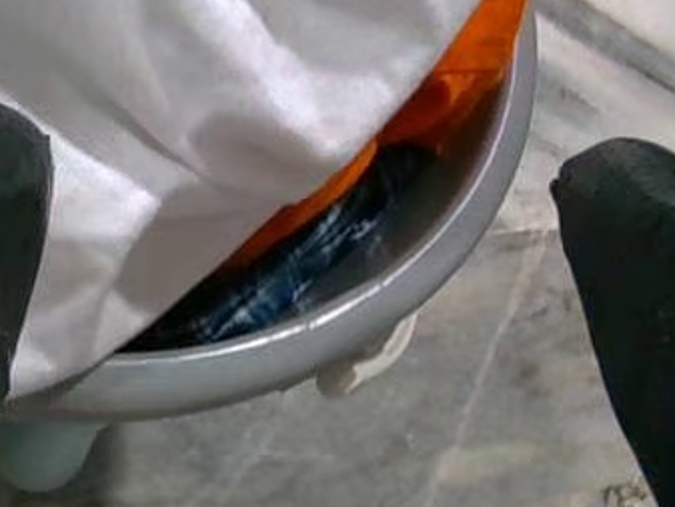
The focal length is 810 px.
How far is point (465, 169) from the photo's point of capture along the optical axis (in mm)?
274

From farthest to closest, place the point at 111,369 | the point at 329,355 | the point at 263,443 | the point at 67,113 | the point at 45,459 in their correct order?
the point at 263,443 → the point at 45,459 → the point at 329,355 → the point at 111,369 → the point at 67,113

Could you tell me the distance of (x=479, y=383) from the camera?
3.145 feet

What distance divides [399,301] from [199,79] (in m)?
0.119

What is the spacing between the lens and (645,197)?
90 millimetres

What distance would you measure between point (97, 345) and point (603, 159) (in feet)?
0.404

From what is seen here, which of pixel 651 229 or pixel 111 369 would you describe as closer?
pixel 651 229

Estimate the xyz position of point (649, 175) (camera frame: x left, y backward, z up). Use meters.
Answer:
(-0.034, -0.093, 0.009)

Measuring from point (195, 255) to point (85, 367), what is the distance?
3.6 centimetres

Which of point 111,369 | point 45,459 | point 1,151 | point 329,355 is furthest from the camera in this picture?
point 45,459

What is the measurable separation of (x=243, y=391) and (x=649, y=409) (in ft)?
0.482

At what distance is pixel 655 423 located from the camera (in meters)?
0.092

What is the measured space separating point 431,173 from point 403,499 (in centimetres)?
65.2

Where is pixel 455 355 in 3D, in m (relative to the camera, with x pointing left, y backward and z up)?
(-0.128, -0.956, -0.112)

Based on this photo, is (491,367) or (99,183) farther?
(491,367)

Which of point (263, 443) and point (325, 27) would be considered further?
point (263, 443)

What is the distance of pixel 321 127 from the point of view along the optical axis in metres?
0.175

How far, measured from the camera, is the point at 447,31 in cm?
18.0

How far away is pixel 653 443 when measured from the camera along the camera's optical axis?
92mm

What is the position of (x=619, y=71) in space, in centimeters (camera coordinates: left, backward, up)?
(-40.9, -122.8, 26.7)

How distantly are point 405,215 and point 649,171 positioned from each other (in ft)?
0.597

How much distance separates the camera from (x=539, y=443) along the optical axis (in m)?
0.970

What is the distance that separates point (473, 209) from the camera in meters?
0.269
